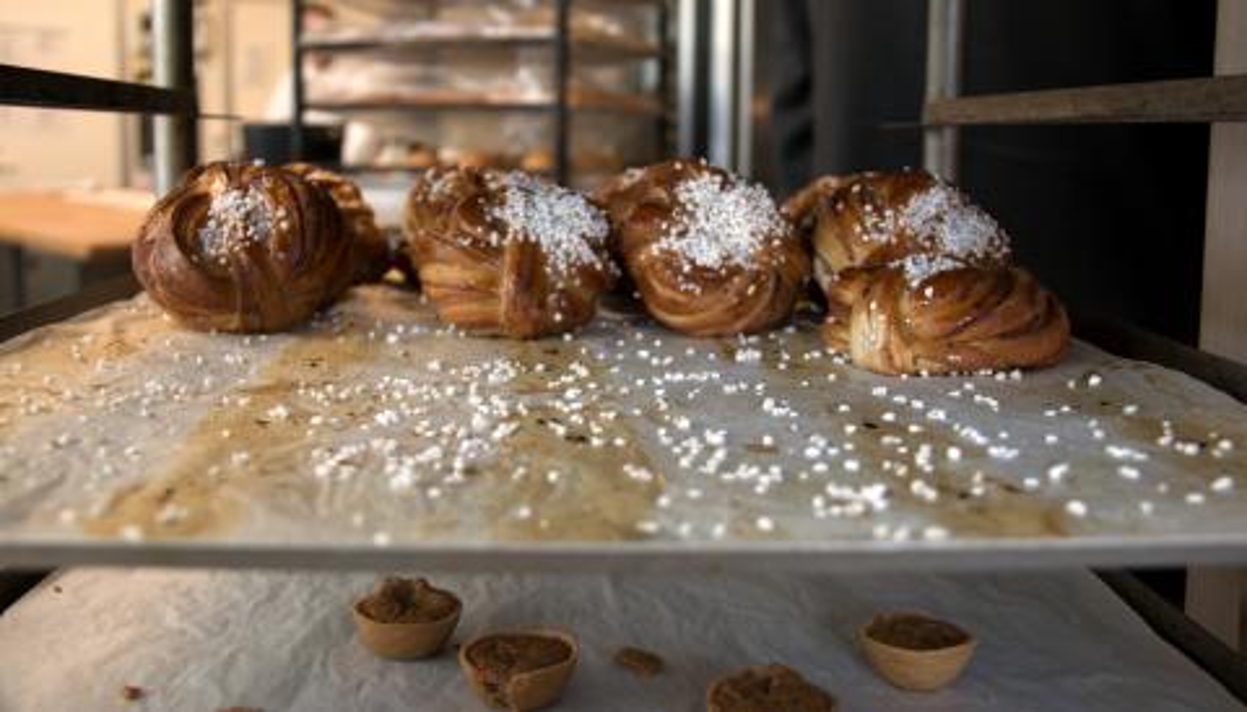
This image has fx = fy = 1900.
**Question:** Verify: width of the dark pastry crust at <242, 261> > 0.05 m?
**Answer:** Yes.

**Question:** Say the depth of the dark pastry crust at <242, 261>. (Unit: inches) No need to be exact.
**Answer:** Approximately 34 in.

